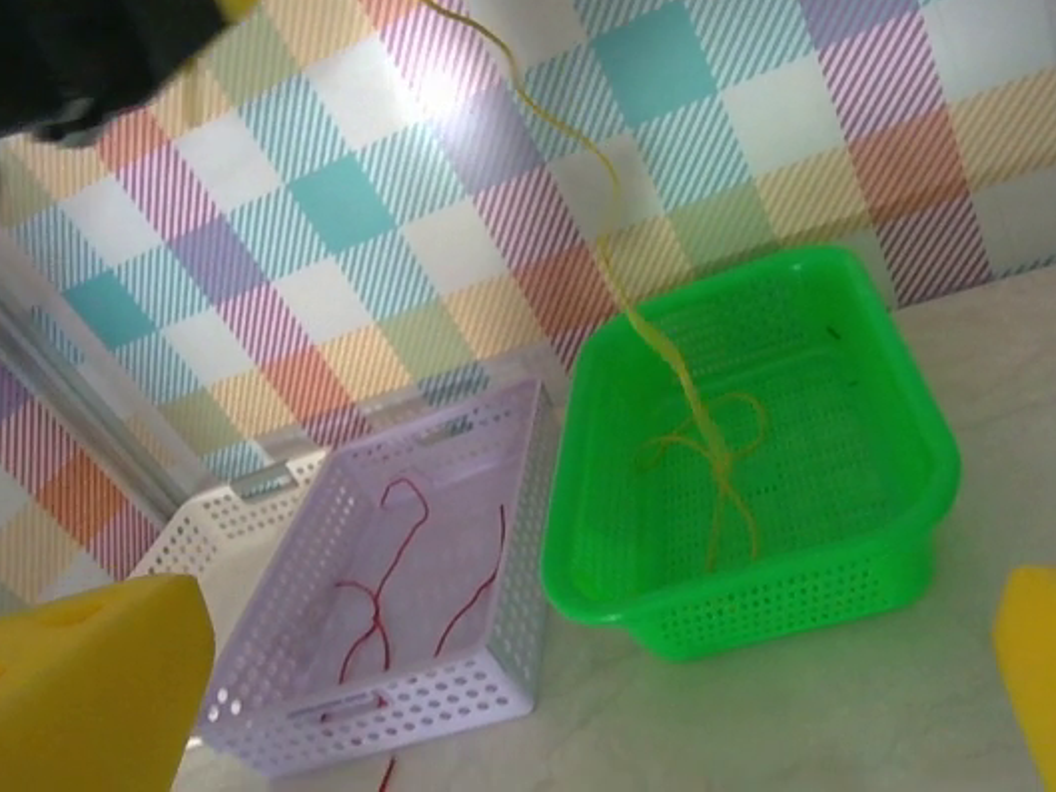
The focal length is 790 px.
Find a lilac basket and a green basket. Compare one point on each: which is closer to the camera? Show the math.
Lilac basket: pixel (280, 711), depth: about 52.8 cm
Green basket: pixel (847, 483), depth: about 58.0 cm
Compare the depths: 52.8 < 58.0
Closer to the camera: lilac basket
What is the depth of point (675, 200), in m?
0.75
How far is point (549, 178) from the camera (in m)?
0.76
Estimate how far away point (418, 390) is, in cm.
91.4
